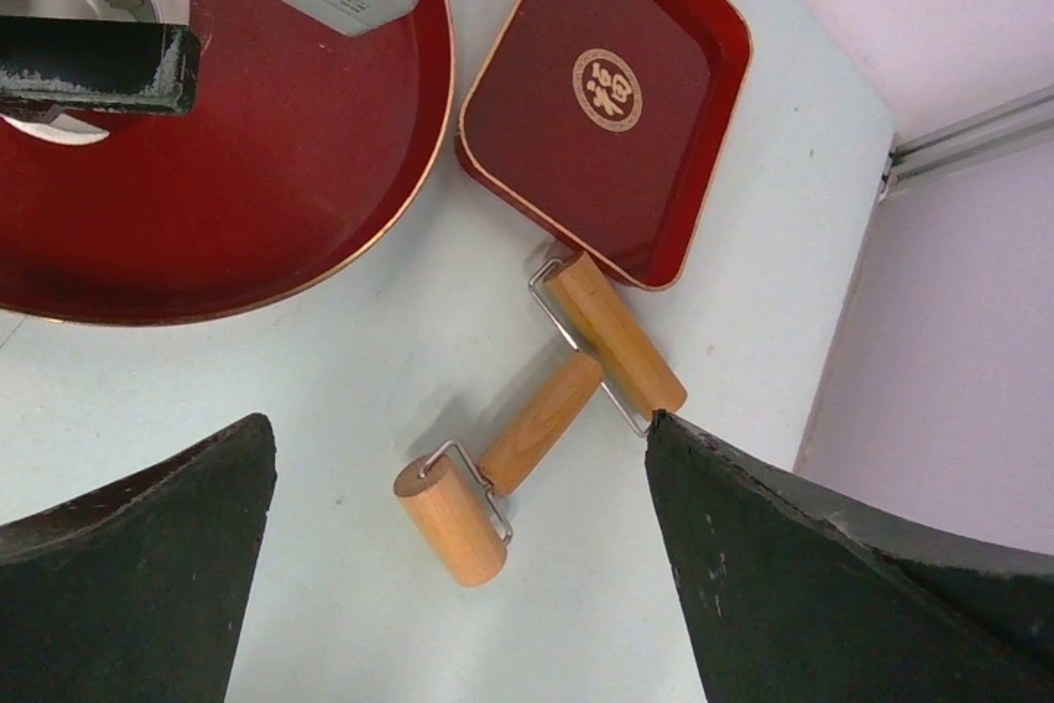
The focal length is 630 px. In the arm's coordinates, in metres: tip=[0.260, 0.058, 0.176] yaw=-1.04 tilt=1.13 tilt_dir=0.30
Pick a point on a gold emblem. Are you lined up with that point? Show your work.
Gold emblem: pixel (605, 81)
Spot straight below the gripper: (309, 451)
Error right in the picture ≈ 0.171 m
Error up in the picture ≈ 0.235 m
Picture right, in the arm's axes = (cos(yaw), sin(yaw)) = (cos(-1.04), sin(-1.04)) = (0.506, -0.862)
Picture up, in the arm's axes = (-sin(yaw), cos(yaw)) = (0.862, 0.506)
Move = error right × picture right + error up × picture up = 0.171 × (0.506, -0.862) + 0.235 × (0.862, 0.506) = (0.289, -0.028) m
New position = tip + move = (0.260, 0.058) + (0.289, -0.028) = (0.549, 0.030) m
Length of the move = √(0.289² + (-0.028)²) = 0.290 m
Lined up (within 0.02 m)? 0.290 ≥ 0.02, so no
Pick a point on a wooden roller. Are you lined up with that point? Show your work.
Wooden roller: pixel (583, 293)
Spot straight below the gripper: (309, 451)
Error right in the picture ≈ 0.135 m
Error up in the picture ≈ 0.086 m
Picture right, in the arm's axes = (cos(yaw), sin(yaw)) = (cos(-1.04), sin(-1.04)) = (0.506, -0.862)
Picture up, in the arm's axes = (-sin(yaw), cos(yaw)) = (0.862, 0.506)
Move = error right × picture right + error up × picture up = 0.135 × (0.506, -0.862) + 0.086 × (0.862, 0.506) = (0.142, -0.073) m
New position = tip + move = (0.260, 0.058) + (0.142, -0.073) = (0.402, -0.015) m
Length of the move = √(0.142² + (-0.073)²) = 0.160 m
Lined up (within 0.02 m)? 0.160 ≥ 0.02, so no
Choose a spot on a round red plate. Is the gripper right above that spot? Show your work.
Round red plate: pixel (174, 223)
Spot straight below the gripper: (309, 451)
Error right in the picture ≈ -0.066 m
Error up in the picture ≈ 0.098 m
Picture right, in the arm's axes = (cos(yaw), sin(yaw)) = (cos(-1.04), sin(-1.04)) = (0.506, -0.862)
Picture up, in the arm's axes = (-sin(yaw), cos(yaw)) = (0.862, 0.506)
Move = error right × picture right + error up × picture up = -0.066 × (0.506, -0.862) + 0.098 × (0.862, 0.506) = (0.051, 0.106) m
New position = tip + move = (0.260, 0.058) + (0.051, 0.106) = (0.311, 0.164) m
Length of the move = √(0.051² + 0.106²) = 0.118 m
Lined up (within 0.02 m)? 0.118 ≥ 0.02, so no
